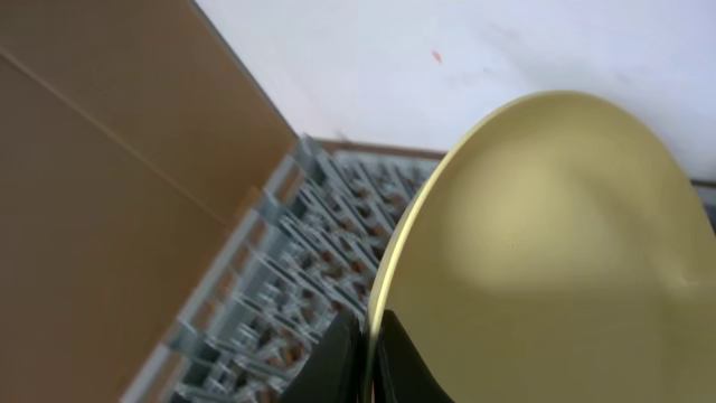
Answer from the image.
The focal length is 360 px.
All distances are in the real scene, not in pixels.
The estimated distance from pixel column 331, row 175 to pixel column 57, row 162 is 341mm.
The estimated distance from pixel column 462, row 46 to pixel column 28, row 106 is 479mm.
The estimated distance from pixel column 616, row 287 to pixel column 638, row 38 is 244mm.
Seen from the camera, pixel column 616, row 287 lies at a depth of 162mm.
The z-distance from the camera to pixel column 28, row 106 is 399mm.
